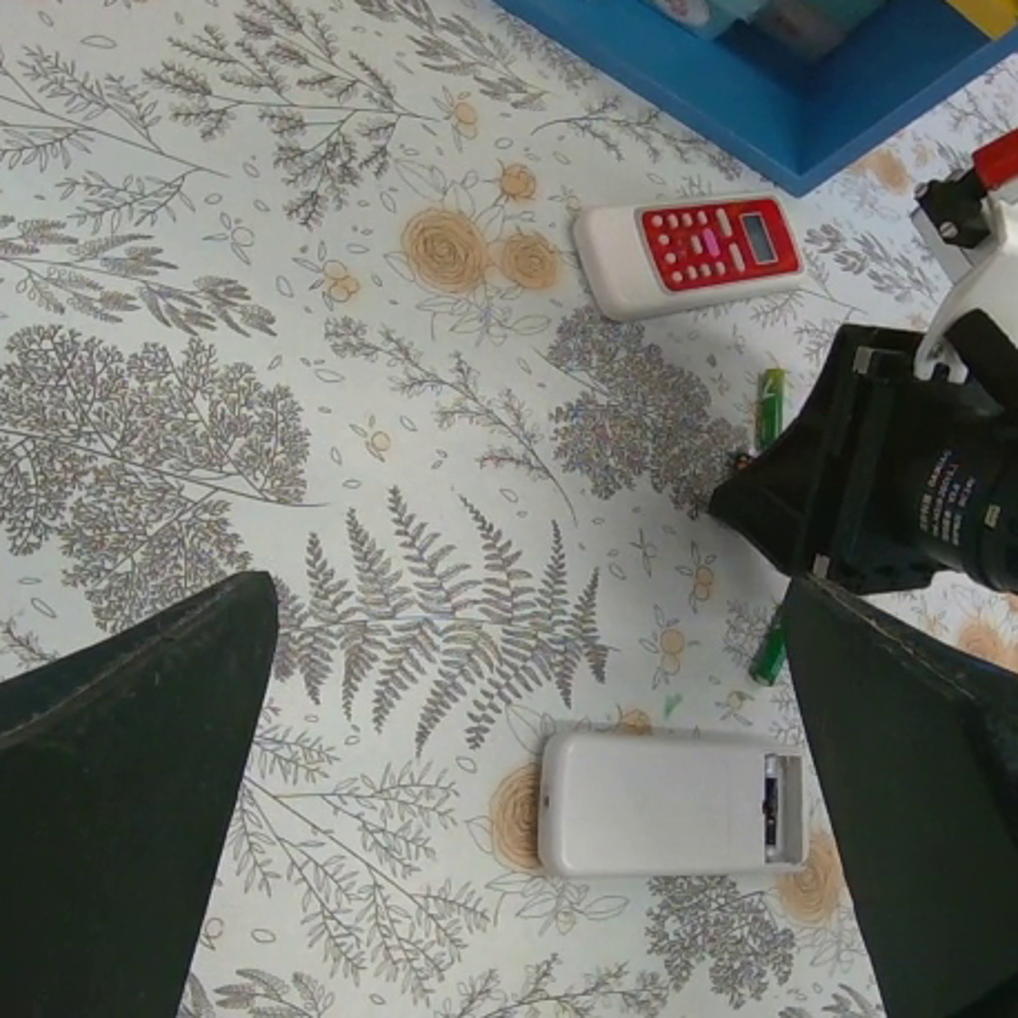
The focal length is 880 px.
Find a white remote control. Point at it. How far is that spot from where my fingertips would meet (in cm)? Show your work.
Where the fingertips would meet: at (530, 598), depth ≈ 14.9 cm
White remote control: at (656, 261), depth ≈ 40.9 cm
Forward = object depth − fingertip depth = 40.9 − 14.9 = 26.0 cm
Right of the fingertips ≈ 5.7 cm
Down from the fingertips ≈ -12.7 cm
Total distance = √(forward² + right² + down²) = √(26.0² + 5.7² + (-12.7)²) = 29.5 cm
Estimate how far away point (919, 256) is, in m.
0.534
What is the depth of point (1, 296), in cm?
29.0
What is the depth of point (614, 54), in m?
0.432
